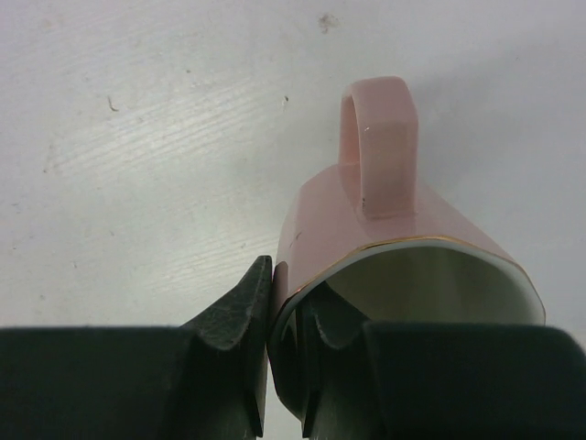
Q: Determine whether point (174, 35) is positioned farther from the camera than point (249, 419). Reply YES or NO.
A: YES
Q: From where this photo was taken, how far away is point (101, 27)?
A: 21.6 cm
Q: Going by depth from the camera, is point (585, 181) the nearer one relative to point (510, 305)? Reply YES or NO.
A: NO
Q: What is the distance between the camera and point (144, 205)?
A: 24.6 cm
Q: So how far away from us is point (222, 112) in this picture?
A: 23.0 cm
